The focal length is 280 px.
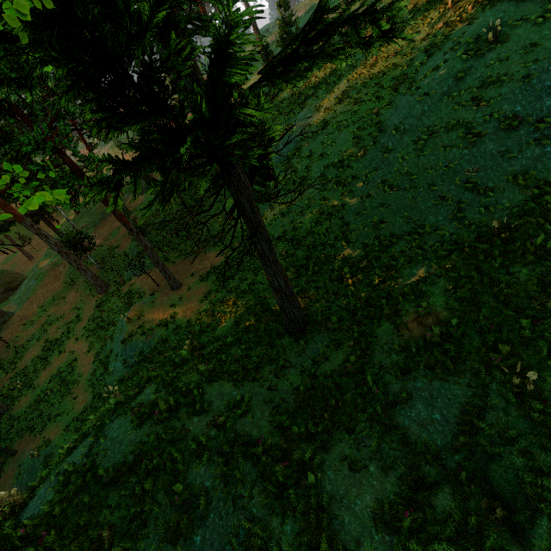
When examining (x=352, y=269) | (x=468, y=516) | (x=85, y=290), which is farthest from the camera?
(x=85, y=290)

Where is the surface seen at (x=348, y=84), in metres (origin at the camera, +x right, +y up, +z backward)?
(5.42, 14.21, -20.53)

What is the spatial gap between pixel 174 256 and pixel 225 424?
66.9 ft

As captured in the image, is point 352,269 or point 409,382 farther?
point 352,269

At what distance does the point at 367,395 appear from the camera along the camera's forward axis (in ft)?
26.7

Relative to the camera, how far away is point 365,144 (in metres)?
16.4

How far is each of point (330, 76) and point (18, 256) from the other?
56.4 meters

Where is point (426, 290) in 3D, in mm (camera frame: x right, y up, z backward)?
(5394, -538, -9836)

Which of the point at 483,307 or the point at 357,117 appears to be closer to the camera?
the point at 483,307

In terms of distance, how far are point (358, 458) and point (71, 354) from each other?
83.4 feet

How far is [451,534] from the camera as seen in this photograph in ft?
15.4

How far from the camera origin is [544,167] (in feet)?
32.4

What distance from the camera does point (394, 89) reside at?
16812mm

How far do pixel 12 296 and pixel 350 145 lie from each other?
4679 cm

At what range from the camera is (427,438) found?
6.45 metres

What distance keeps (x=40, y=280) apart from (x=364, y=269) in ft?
125

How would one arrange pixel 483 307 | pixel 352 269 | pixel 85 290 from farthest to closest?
pixel 85 290
pixel 352 269
pixel 483 307

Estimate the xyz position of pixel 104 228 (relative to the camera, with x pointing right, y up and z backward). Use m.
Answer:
(-23.18, 6.37, -37.38)

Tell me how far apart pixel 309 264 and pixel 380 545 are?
11104 mm

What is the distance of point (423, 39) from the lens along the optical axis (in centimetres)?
1725

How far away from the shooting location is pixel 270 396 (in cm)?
870

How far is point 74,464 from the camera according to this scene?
7.98 m

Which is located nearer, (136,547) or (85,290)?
(136,547)
